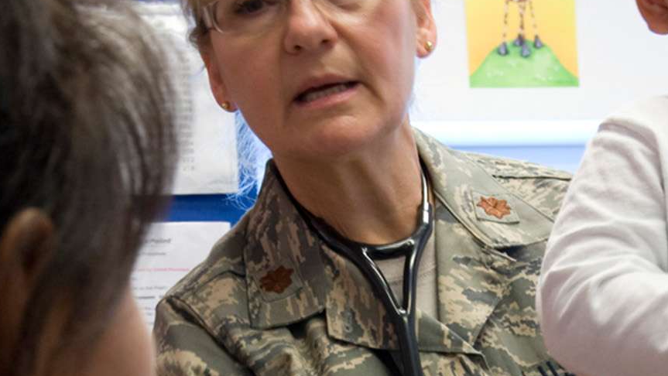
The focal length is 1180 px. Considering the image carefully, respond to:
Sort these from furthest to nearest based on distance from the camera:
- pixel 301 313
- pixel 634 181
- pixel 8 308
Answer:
pixel 301 313 > pixel 634 181 > pixel 8 308

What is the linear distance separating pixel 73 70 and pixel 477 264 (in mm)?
984

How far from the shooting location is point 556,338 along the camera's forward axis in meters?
1.11

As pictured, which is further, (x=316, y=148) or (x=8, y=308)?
(x=316, y=148)

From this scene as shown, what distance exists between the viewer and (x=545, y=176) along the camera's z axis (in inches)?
69.5

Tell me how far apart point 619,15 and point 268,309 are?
5.72 ft

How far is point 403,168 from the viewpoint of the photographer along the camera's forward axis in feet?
5.40

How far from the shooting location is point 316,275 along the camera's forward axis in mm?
1518

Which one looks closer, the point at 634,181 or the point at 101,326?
the point at 101,326

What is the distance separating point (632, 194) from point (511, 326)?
436mm

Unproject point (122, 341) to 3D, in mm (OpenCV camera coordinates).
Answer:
(-132, 96, 763)

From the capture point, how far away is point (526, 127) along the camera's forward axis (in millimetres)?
2852

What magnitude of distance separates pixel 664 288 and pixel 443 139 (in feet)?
6.04

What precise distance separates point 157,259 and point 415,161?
25.7 inches

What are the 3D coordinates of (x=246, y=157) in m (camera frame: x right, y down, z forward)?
(-0.16, -0.06, 2.13)

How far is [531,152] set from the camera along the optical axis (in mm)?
2915

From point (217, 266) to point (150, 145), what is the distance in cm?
89

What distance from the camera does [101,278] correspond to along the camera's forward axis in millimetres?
663

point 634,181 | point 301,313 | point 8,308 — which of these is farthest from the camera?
point 301,313

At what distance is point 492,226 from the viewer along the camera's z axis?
1595 mm

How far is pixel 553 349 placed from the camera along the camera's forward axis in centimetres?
112

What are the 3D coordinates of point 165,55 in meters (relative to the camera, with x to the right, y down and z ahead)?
(-0.10, -0.08, 0.71)

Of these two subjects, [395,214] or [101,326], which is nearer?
[101,326]
